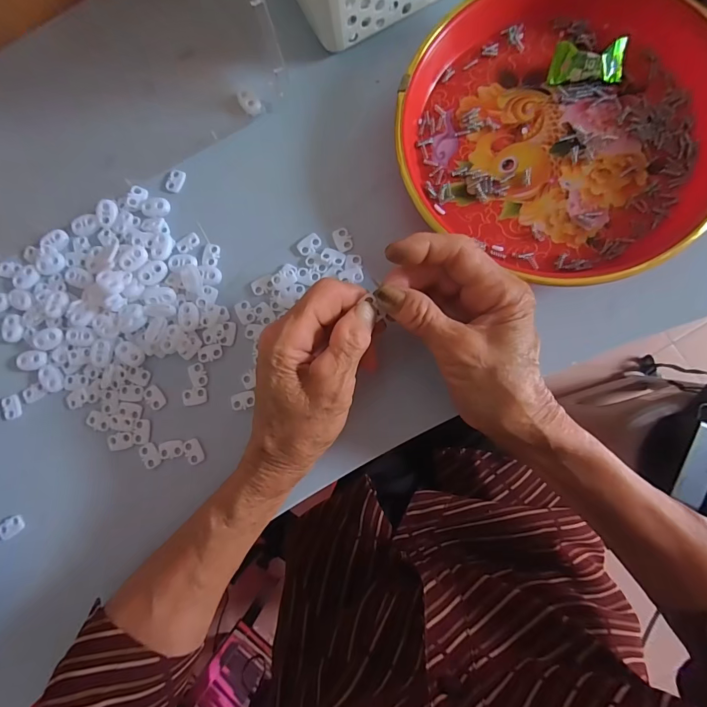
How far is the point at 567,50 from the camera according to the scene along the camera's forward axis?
0.899 feet

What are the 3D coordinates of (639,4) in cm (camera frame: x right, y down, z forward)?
(19.9, -24.3, 26.7)

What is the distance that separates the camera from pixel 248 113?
30.5 centimetres

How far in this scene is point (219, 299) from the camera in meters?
0.293

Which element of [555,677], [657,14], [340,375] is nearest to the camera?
[340,375]

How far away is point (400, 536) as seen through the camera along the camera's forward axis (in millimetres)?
369

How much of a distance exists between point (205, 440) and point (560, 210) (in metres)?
0.306

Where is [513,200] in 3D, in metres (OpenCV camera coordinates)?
(0.116, -0.111, 0.279)

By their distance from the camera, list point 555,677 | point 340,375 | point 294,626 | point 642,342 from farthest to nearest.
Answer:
point 642,342 → point 294,626 → point 555,677 → point 340,375

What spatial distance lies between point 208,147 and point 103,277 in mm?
131

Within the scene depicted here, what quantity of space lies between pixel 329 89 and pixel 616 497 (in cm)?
34.7

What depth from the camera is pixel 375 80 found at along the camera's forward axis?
0.301 m

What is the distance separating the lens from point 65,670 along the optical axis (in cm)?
22.9

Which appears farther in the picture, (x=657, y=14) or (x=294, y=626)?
(x=294, y=626)

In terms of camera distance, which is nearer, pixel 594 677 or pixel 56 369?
pixel 594 677

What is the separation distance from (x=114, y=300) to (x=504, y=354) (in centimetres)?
26.9

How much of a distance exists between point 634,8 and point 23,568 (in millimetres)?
598

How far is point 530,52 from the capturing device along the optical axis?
11.34 inches

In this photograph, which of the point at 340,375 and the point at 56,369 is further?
the point at 56,369

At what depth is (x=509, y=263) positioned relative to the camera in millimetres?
274

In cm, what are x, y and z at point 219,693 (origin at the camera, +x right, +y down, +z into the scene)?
(-26.7, 67.7, 76.2)

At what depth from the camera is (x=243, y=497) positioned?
22.1cm

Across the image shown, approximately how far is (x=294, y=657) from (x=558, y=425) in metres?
0.309
